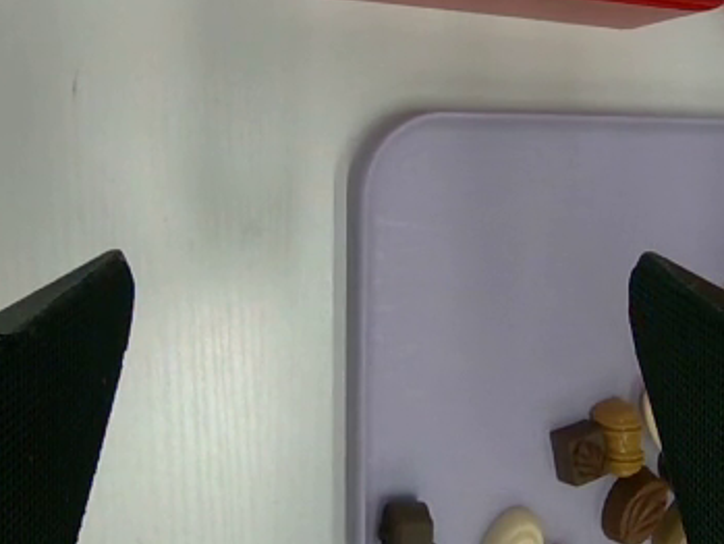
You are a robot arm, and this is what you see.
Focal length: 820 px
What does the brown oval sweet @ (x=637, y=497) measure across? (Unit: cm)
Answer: Measured across, the brown oval sweet @ (x=637, y=497) comes to 2.5cm.
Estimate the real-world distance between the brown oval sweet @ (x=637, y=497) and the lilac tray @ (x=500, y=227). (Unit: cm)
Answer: The segment joining the brown oval sweet @ (x=637, y=497) and the lilac tray @ (x=500, y=227) has a length of 13.8cm.
